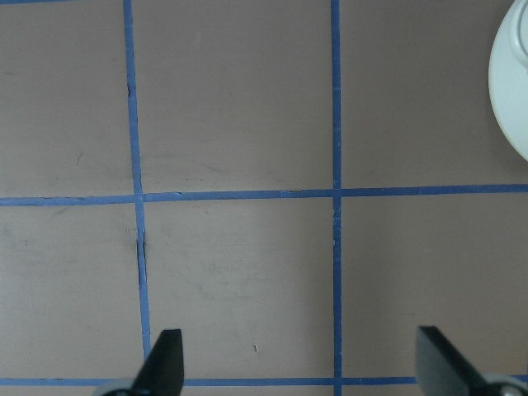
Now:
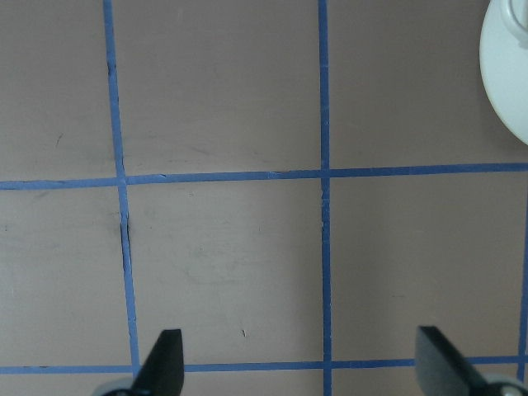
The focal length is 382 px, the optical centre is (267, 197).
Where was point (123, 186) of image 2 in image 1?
[140, 203]
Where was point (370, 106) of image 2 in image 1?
[381, 127]
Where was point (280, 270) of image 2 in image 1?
[291, 286]
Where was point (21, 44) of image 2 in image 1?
[45, 67]
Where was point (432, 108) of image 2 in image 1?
[442, 130]
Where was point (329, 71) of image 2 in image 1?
[341, 94]
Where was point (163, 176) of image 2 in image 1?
[179, 193]
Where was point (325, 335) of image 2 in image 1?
[336, 351]
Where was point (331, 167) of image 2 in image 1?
[343, 186]
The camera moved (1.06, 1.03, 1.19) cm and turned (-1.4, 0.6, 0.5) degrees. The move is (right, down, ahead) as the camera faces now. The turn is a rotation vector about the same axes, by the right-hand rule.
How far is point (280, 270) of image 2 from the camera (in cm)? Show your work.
Match in image 1: (291, 286)
Lens distortion: small
Corrected for the turn = (291, 286) rotated by (1.4, -0.6, -0.5) degrees = (288, 276)
Disparity in x = 288 - 280 = 8 px, too small to triangulate
Depth: about 46.1 cm
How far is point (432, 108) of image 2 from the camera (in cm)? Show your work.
Match in image 1: (442, 130)
Lens distortion: small
Corrected for the turn = (442, 130) rotated by (1.4, -0.6, -0.5) degrees = (437, 119)
Disparity in y = 119 - 108 = 11 px
Pixels from centre = 119 - 197 = -78 px
Depth = (focal length * move down - pixels from centre * move ahead) / disparity = (382 * 1.03 - (-78) * 1.19) / 11 = (393.46 - (-92.82)) / 11 = 486.28 / 11 = 44.2 cm
